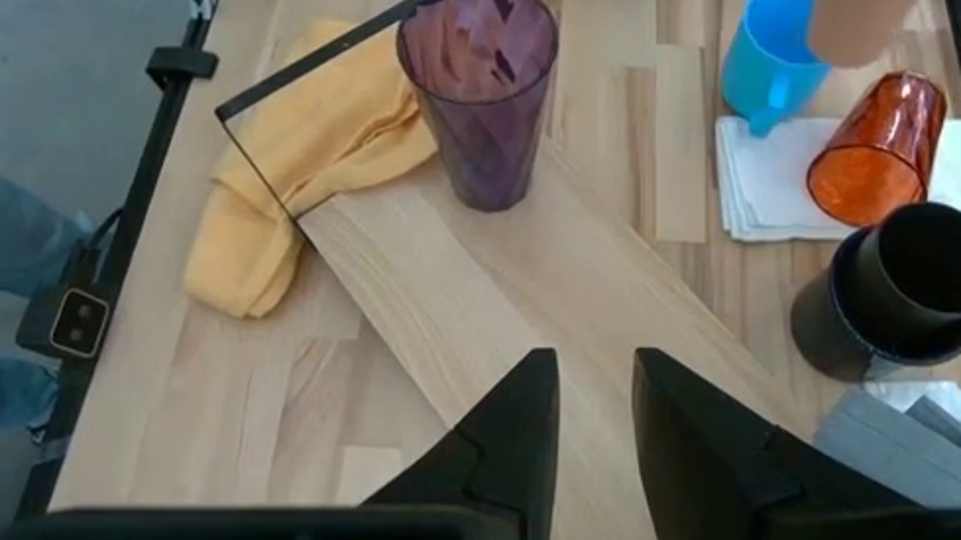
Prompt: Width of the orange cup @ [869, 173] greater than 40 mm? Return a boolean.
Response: true

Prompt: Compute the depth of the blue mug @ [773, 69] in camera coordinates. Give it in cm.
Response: Around 50.6 cm.

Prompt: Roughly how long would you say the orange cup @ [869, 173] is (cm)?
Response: About 12.8 cm.

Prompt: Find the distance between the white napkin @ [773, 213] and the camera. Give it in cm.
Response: Somewhere near 53.7 cm.

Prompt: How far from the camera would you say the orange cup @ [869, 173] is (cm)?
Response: 50.6 cm, roughly.

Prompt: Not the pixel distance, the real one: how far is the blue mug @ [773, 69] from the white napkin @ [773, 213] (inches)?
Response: They're about 4.6 in apart.

